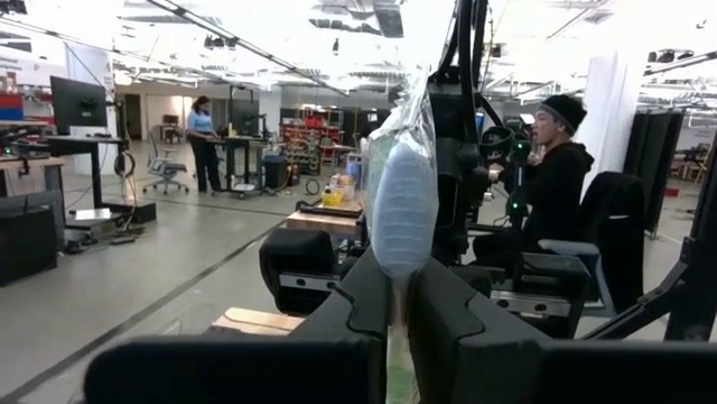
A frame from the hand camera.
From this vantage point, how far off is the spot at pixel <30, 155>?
Around 305.2 centimeters
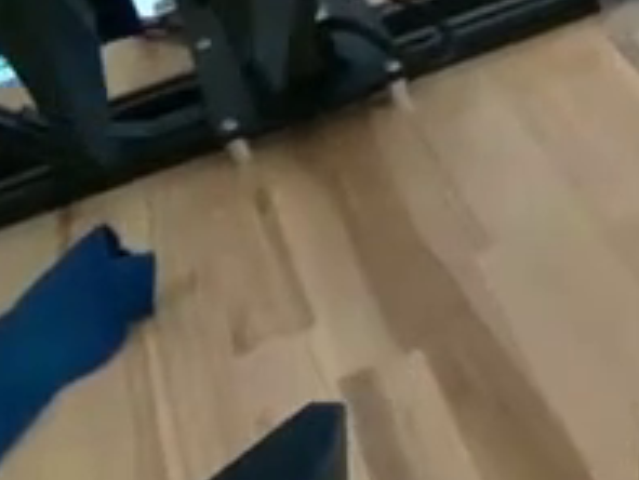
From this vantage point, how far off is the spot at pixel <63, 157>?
Around 66.9 centimeters
